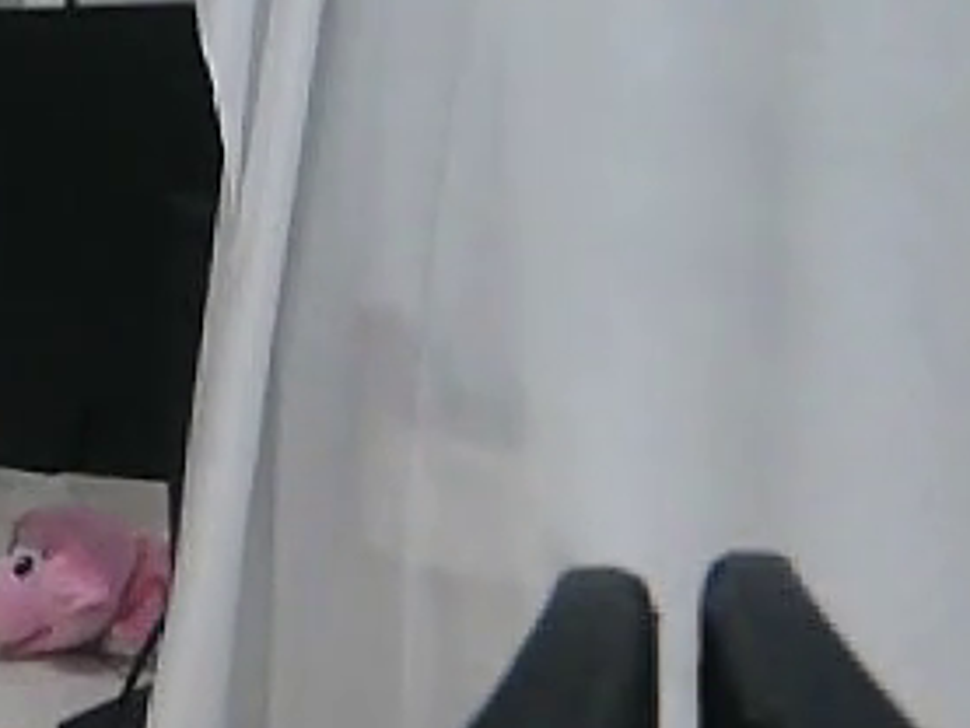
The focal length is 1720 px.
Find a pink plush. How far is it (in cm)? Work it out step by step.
Location: (78, 582)
Opposite edges: (66, 509), (66, 649)
Apparent span = 649 - 509 = 140 px
Actual span: about 11.4 cm
Distance = focal length * actual span / apparent span = 1720 * 11.4 / 140 = 140.1 cm
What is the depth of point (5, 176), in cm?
145.1
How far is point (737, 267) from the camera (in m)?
0.869
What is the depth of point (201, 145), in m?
1.350
